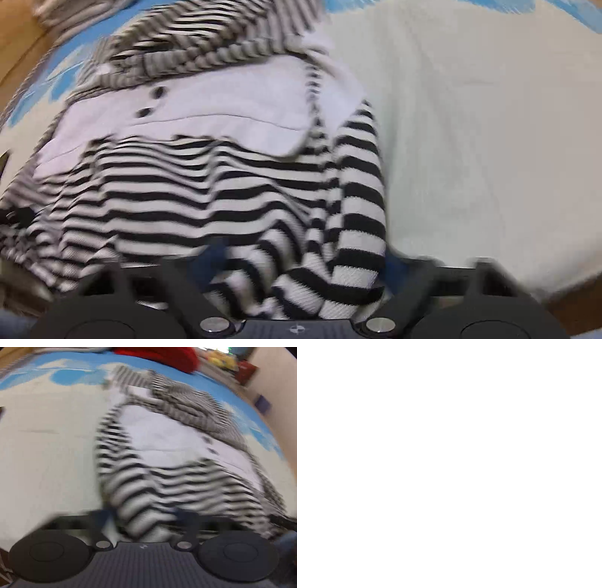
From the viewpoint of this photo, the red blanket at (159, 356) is 0.632 meters away.
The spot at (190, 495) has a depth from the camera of 0.200 meters.
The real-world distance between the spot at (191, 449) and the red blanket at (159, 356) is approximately 0.759 meters.
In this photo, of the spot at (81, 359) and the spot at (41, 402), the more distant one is the spot at (81, 359).
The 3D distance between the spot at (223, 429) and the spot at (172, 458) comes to 0.243 meters.
